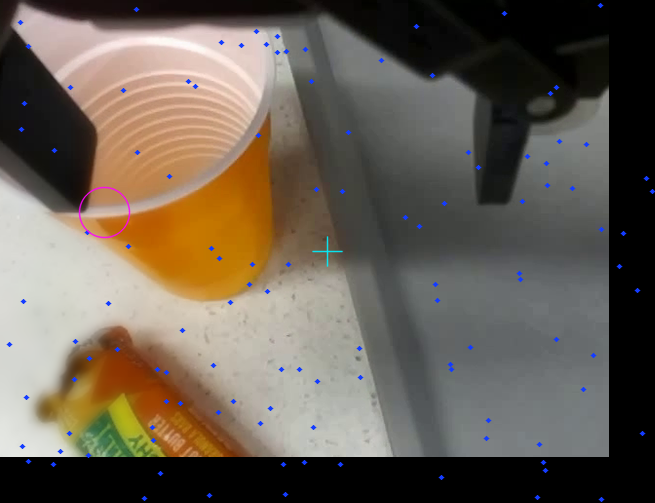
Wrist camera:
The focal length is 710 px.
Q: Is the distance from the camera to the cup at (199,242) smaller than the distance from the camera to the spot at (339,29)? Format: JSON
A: {"value": true}
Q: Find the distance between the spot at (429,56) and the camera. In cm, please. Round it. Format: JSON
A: {"value_cm": 9}
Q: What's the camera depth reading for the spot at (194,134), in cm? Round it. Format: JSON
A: {"value_cm": 27}
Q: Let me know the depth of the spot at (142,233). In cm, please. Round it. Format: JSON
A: {"value_cm": 24}
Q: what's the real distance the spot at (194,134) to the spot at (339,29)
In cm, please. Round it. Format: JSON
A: {"value_cm": 13}
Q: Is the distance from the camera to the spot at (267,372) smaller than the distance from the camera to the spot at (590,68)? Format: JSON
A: {"value": false}
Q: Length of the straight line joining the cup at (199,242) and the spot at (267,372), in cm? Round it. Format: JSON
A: {"value_cm": 8}
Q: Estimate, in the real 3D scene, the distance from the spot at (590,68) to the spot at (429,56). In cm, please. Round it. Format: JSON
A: {"value_cm": 3}
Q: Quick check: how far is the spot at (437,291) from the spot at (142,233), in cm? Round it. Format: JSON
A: {"value_cm": 13}
